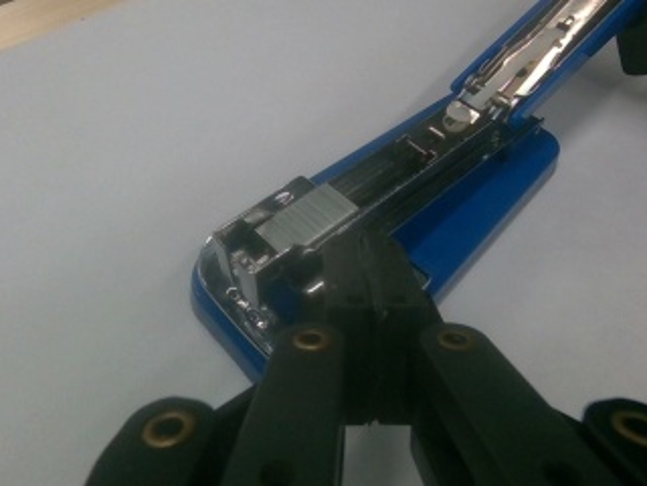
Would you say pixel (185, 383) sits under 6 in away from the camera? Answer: yes
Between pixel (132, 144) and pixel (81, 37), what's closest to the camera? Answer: Pixel (132, 144) is closer.
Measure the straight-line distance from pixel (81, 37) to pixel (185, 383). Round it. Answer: It comes to 7 in.
